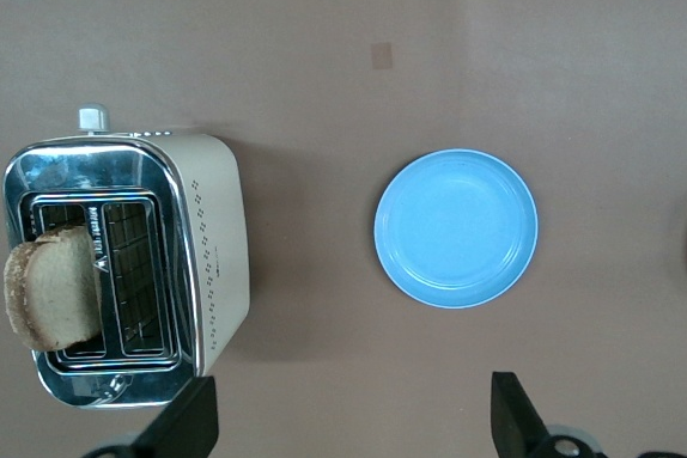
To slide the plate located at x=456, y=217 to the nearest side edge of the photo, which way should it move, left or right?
right
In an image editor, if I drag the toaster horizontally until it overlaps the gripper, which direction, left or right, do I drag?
right
